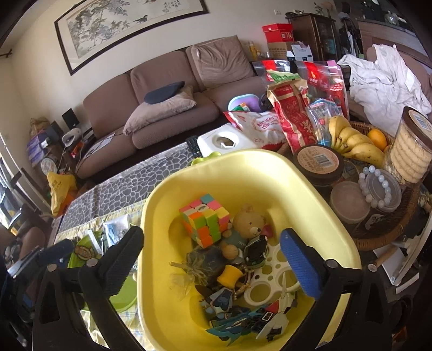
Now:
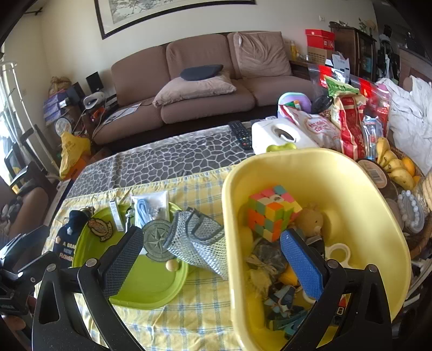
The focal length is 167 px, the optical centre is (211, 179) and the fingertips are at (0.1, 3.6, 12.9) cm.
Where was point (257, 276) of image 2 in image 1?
[186, 280]
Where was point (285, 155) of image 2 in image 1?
[201, 167]
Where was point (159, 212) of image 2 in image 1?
[123, 233]
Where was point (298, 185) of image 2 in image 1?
[229, 190]
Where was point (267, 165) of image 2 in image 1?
[188, 179]
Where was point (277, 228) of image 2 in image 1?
[205, 235]
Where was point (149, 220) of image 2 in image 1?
[117, 240]
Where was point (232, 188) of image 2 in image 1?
[151, 208]
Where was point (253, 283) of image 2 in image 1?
[183, 287]
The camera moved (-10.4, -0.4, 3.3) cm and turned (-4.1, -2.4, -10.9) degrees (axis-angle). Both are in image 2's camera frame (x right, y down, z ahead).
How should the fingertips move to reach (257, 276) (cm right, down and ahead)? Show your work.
Same point in image 1: (186, 280)
Lens distortion: too large to triangulate
Depth ≈ 16.5 cm
Right of the camera ≈ 5.3 cm
Down from the camera ≈ 11.3 cm
Offset = (right, down, depth) - fingertips = (5.3, 11.3, 16.5) - (0.1, 3.6, 12.9) = (5.2, 7.7, 3.6) cm
Between the fingers? no
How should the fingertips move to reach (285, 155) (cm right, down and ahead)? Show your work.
Same point in image 1: (201, 167)
Lens distortion: too large to triangulate
Depth ≈ 22.0 cm
Right of the camera ≈ 10.5 cm
Down from the camera ≈ -3.4 cm
Offset = (right, down, depth) - fingertips = (10.5, -3.4, 22.0) - (0.1, 3.6, 12.9) = (10.4, -7.0, 9.1) cm
Between the fingers? no
